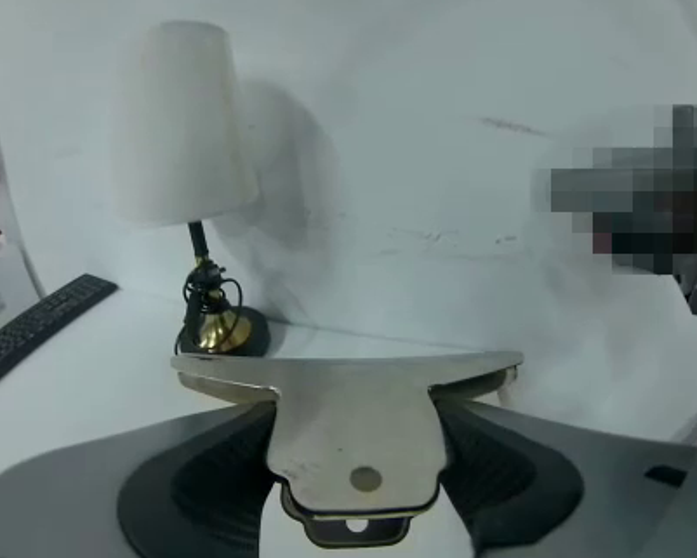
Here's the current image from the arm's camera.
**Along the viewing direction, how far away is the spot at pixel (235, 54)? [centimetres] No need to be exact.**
Around 25 cm

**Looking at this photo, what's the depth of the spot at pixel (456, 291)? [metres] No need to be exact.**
Around 0.35 m

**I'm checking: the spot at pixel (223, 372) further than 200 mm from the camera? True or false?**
False

